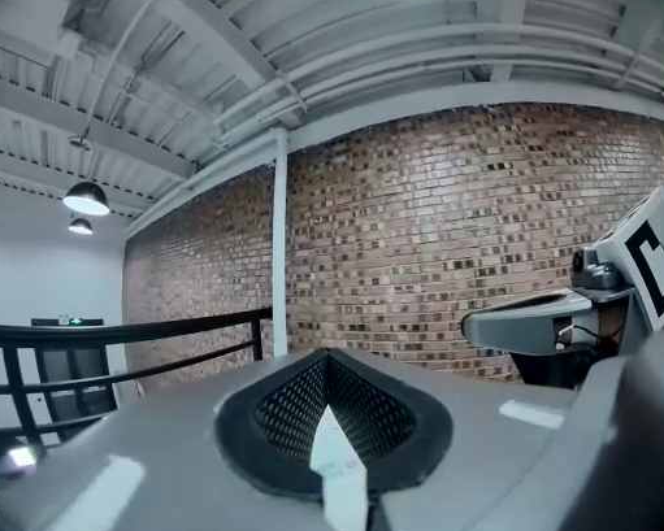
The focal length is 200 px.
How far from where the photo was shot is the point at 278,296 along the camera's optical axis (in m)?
1.349

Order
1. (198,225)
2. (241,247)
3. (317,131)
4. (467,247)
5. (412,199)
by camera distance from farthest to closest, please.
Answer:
(198,225)
(241,247)
(317,131)
(412,199)
(467,247)

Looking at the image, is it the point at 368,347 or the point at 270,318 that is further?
the point at 270,318

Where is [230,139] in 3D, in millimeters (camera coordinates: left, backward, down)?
(985, -1568, -1220)

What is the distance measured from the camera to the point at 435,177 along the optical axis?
1150mm

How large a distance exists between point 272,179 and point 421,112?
4.590 feet

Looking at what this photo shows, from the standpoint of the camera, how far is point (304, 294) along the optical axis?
57.48 inches

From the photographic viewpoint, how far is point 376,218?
1292 millimetres

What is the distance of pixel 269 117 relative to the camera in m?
1.381

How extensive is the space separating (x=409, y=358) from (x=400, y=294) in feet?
1.373

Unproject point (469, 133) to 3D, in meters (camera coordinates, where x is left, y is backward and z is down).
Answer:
(-0.983, -1.055, -0.927)

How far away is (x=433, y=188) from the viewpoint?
1153 millimetres

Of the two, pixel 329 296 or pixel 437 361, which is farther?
pixel 329 296

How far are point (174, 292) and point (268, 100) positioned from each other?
2592mm

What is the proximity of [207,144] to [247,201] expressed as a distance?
1223 millimetres

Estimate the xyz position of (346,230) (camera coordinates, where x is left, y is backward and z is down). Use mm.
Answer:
(-102, -1370, -248)

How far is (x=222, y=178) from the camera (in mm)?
1999

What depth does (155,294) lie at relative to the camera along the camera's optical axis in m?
2.565

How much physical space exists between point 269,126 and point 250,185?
27.51 inches

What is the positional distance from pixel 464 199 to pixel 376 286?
803mm

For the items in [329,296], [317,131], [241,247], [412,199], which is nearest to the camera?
[412,199]

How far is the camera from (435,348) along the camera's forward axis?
1.080 meters

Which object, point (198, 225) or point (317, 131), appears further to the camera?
point (198, 225)
